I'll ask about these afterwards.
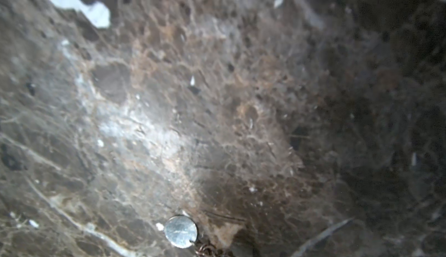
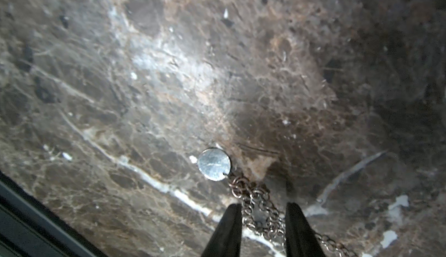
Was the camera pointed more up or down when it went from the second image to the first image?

up

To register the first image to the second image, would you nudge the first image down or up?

up

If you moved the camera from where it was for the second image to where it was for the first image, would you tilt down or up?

up

